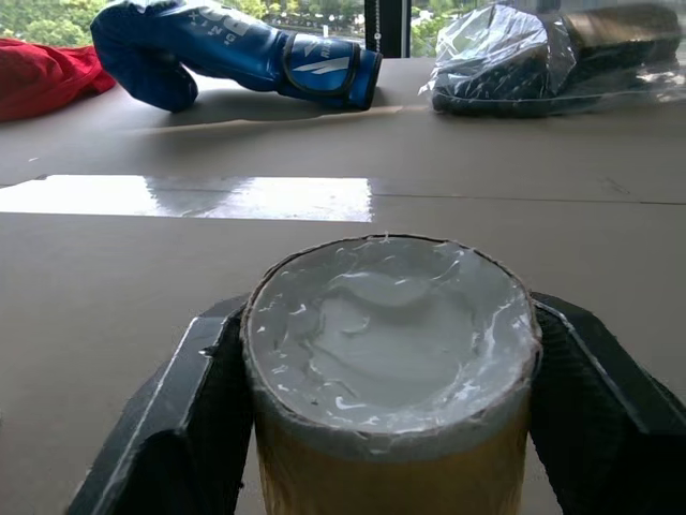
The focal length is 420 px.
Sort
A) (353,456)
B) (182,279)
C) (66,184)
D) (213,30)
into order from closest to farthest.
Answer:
(353,456) < (182,279) < (66,184) < (213,30)

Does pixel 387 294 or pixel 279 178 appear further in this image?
pixel 279 178

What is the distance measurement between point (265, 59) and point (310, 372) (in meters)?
0.38

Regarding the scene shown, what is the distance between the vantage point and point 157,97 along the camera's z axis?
41.9 centimetres

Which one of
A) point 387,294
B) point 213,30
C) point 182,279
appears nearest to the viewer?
point 387,294

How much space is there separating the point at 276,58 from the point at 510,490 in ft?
1.29

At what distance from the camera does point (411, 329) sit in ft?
0.26

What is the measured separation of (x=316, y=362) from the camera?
0.07 meters

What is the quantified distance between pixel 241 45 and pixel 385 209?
249 millimetres

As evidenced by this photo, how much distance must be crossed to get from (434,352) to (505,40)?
38.6cm

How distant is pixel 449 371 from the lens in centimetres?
7.3

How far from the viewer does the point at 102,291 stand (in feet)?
0.66

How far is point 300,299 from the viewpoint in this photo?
0.279ft

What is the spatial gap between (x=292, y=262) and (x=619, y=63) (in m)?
0.41

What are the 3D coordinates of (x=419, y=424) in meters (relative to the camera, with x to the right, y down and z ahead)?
(0.012, 0.025, 0.064)

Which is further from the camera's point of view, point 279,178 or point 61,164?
point 61,164

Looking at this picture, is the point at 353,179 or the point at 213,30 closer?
the point at 353,179

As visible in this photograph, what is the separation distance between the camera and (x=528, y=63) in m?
0.36

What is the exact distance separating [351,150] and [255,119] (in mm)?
127

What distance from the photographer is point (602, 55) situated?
0.36 metres

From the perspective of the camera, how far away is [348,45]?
389 millimetres

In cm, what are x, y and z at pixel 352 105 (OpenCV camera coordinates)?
(1.4, -14.3, 39.6)

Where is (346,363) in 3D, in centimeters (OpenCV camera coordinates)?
(0.2, 1.8, 7.5)
